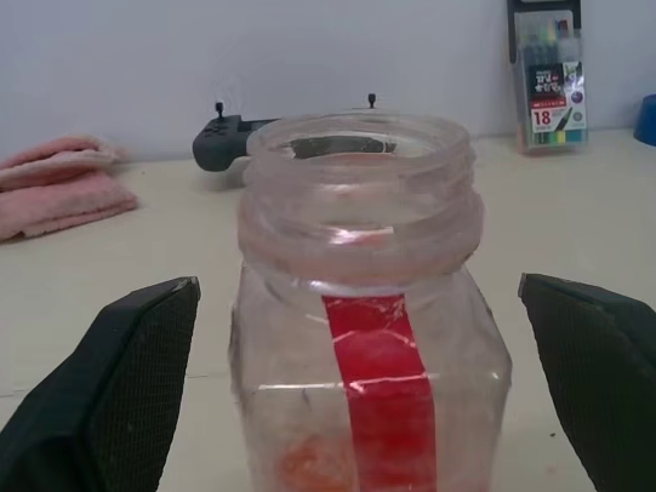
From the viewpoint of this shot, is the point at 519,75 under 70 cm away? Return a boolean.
true
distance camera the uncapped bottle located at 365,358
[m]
approximately 0.085 m
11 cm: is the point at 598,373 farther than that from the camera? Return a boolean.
false
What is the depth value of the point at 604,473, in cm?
approximately 7.3 cm
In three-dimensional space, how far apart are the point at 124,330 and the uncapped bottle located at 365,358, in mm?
approximately 40 mm
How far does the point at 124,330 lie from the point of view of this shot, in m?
approximately 0.070 m
